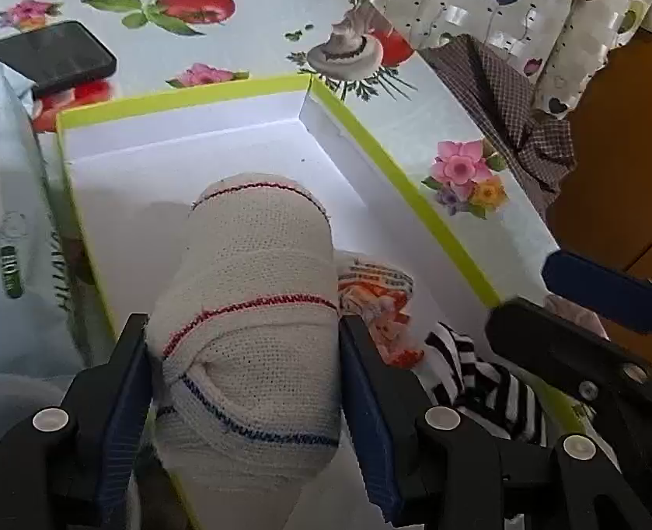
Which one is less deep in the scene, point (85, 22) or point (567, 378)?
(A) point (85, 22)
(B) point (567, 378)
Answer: B
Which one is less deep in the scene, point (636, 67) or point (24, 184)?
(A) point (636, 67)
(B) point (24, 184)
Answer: B
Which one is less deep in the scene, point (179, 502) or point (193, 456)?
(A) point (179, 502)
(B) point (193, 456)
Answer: B
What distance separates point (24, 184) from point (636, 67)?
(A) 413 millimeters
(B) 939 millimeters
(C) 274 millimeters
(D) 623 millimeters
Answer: B
